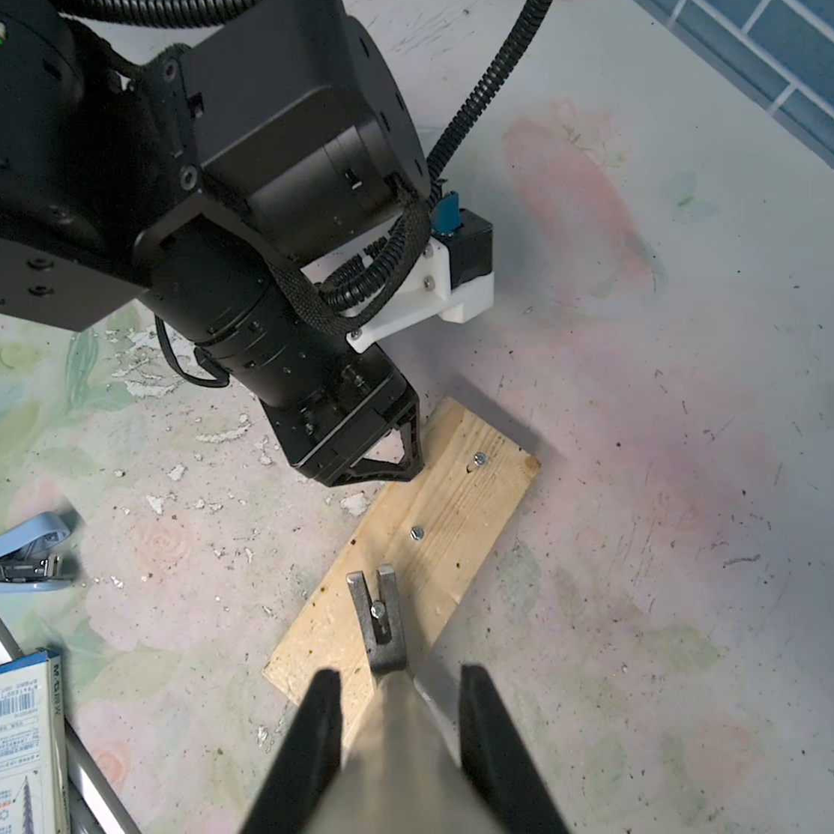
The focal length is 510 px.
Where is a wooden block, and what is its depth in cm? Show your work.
Location: (464, 498)
Endpoints: (350, 540), (454, 609)
Size in pixels = √((454 - 350)² + (609 - 540)²) = 125 px
Actual size ≈ 7.7 cm
Distance = focal length × actual size / size in pixels = 510 × 7.7 / 125 = 31.4 cm
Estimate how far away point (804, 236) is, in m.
0.420
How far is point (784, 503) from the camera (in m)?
0.372
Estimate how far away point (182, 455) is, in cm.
37.4
